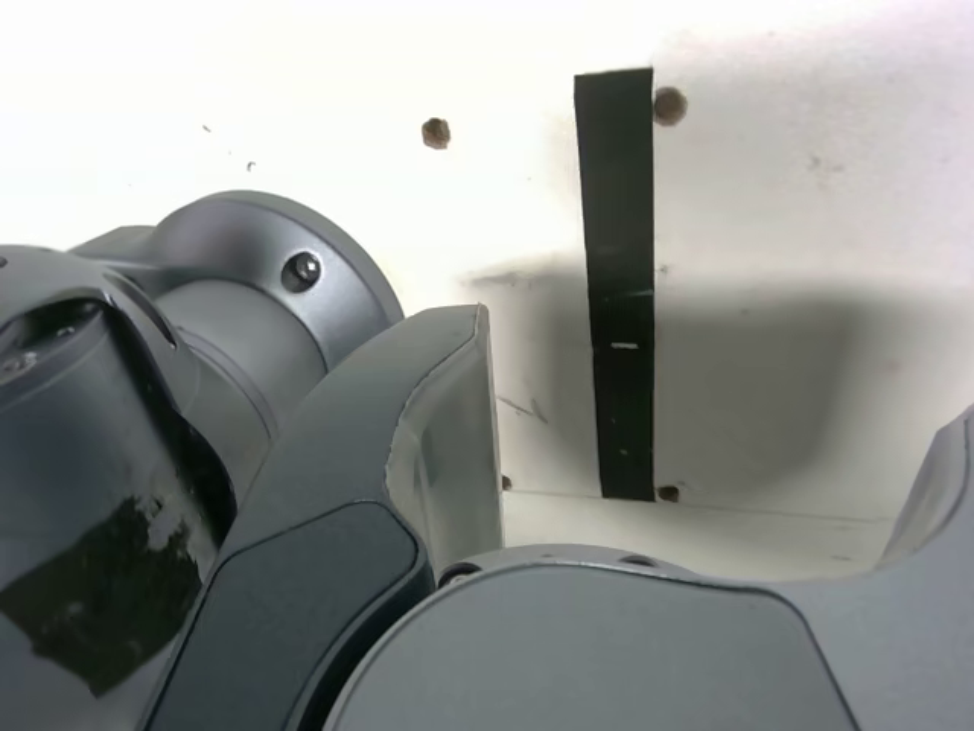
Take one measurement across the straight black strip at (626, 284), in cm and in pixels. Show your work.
Actual size ~ 1.9 cm
Endpoints: (588, 285), (652, 284)
Size in the image = sqrt((652 - 588)**2 + (285 - 284)**2) = 64 px
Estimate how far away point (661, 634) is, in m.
0.05
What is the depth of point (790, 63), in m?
0.14
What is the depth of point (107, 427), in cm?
12.2
